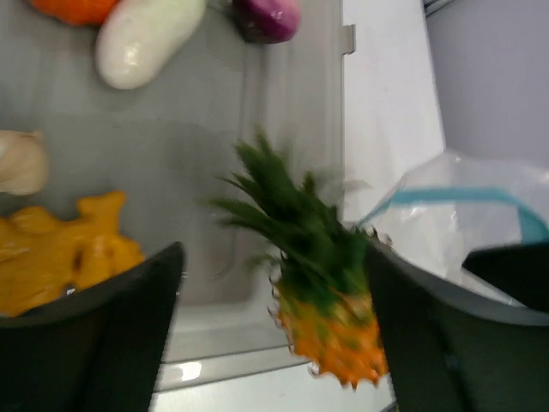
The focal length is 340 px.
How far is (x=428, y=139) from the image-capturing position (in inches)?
24.48

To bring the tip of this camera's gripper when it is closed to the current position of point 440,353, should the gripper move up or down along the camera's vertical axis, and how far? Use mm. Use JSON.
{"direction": "down", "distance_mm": 20}

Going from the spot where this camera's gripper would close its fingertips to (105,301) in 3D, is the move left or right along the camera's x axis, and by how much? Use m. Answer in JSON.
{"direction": "left", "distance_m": 0.041}

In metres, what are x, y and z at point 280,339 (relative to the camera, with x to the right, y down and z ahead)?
(0.006, 0.150, 0.365)

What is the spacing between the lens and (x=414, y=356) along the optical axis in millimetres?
97

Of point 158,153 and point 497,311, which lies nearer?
point 497,311

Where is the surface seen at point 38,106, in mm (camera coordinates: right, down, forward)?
(-186, -75, 260)

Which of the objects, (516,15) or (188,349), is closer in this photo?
(188,349)

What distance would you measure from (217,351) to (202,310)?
0.044 m

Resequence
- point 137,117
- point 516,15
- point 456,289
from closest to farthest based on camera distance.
point 456,289 < point 137,117 < point 516,15

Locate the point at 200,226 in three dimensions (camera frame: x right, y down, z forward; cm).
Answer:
(-7.4, 2.2, 32.8)

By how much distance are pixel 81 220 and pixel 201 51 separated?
0.212 meters

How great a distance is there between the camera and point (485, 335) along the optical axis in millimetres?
64

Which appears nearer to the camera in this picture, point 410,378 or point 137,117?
point 410,378

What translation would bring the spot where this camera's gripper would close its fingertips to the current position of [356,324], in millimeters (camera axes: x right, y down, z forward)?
(49, 52, 43)

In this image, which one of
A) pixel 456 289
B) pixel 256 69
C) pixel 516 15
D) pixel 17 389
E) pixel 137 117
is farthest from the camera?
pixel 516 15

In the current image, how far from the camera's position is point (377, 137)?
1.713ft

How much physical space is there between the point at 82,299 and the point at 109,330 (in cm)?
1.1

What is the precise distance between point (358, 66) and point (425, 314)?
0.506m

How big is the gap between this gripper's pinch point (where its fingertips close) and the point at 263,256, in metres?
0.221

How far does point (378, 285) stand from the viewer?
5.16 inches

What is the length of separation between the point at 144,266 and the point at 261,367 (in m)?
0.181

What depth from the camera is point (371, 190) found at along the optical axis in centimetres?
49.1

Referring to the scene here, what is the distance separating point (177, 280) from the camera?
0.470 ft

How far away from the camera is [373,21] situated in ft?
1.862

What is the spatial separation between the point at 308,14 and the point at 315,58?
0.058m

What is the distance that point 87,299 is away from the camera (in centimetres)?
8.5
